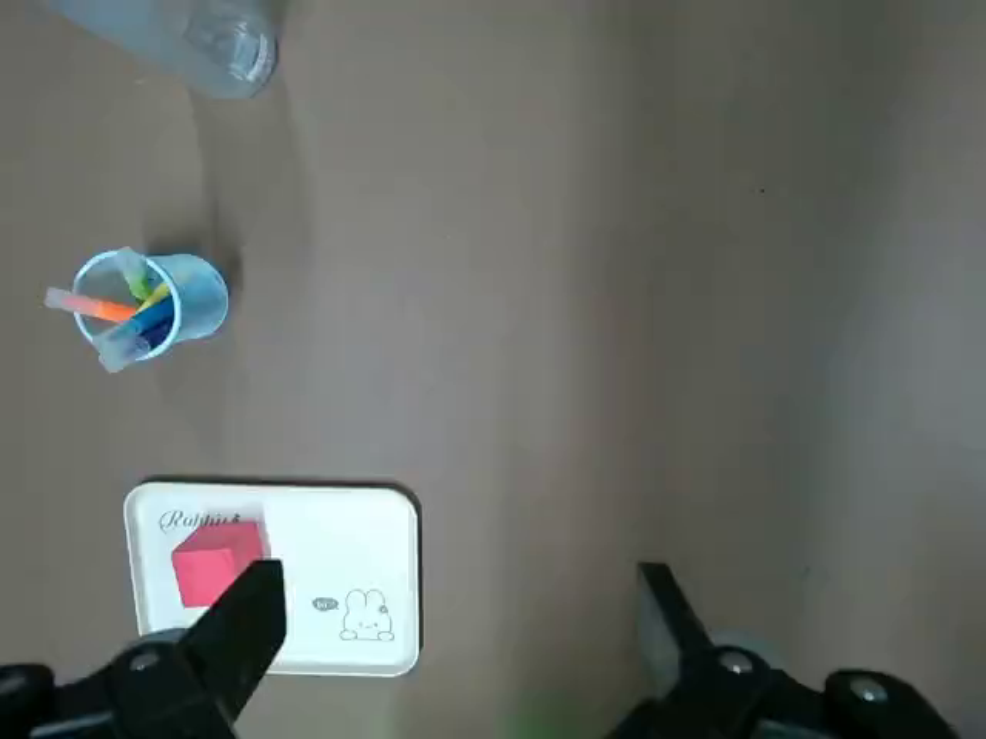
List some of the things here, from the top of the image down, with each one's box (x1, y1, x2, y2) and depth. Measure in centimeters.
1. clear plastic bottle: [45, 0, 277, 99]; 45.8 cm
2. light blue cup: [72, 251, 230, 360]; 52.7 cm
3. white rectangular tray: [125, 482, 421, 677]; 63.1 cm
4. pink cube: [171, 522, 265, 608]; 56.7 cm

